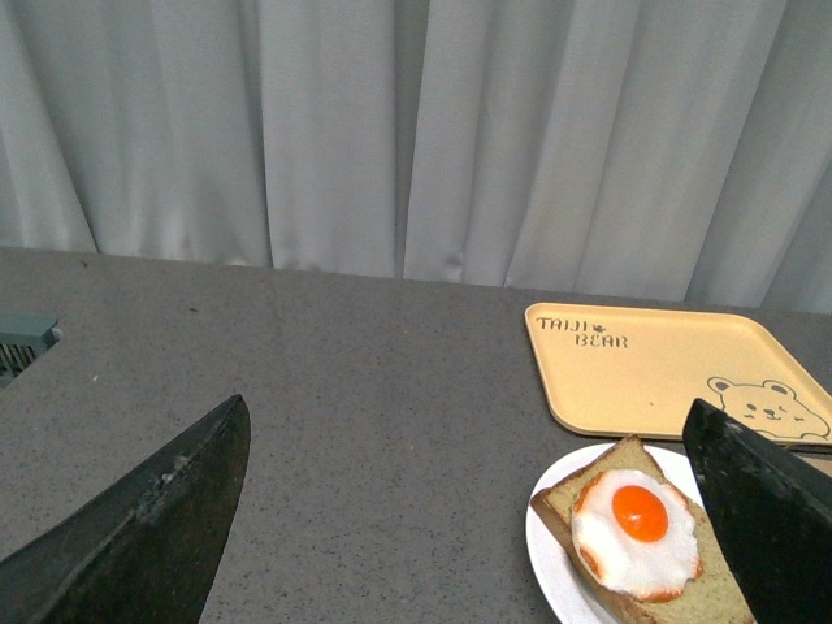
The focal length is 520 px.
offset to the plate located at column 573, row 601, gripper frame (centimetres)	right 9, down 26 and forward 12
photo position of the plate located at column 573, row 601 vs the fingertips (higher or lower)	lower
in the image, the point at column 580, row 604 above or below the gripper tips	below
